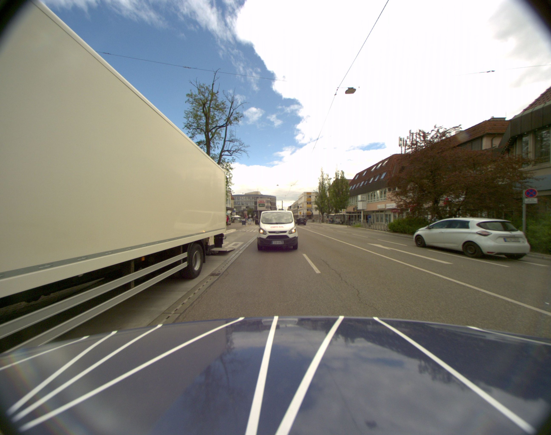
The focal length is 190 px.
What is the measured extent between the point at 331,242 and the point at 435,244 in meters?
5.26

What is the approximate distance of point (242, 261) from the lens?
769 cm

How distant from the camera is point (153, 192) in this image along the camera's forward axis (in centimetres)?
330

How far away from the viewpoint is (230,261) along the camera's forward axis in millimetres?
7630

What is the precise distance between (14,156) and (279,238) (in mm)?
8352

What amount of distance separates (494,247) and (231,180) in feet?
63.5

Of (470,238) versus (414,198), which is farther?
(414,198)

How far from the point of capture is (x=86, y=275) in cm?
208

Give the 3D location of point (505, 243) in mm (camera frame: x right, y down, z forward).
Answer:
(7370, 758, 6232)

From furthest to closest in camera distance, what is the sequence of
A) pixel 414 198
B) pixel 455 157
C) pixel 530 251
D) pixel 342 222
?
pixel 342 222 → pixel 414 198 → pixel 455 157 → pixel 530 251

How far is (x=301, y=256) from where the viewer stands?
8.45 metres

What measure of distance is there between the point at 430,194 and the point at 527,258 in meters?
12.3

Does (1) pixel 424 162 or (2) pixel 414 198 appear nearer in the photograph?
(1) pixel 424 162

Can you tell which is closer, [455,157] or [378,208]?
[455,157]

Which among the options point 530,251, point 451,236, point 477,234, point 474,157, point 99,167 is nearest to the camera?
point 99,167

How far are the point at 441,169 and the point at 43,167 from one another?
19.8 m

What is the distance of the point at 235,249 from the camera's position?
10.6 m

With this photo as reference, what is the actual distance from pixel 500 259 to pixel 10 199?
10.7m

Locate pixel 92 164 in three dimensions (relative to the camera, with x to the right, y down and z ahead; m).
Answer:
(-2.10, -0.62, 2.20)

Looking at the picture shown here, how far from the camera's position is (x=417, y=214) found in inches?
740

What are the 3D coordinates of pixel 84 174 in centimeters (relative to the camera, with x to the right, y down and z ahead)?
(-209, -49, 211)

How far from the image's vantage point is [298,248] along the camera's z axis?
1049cm

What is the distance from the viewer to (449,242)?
8.19m
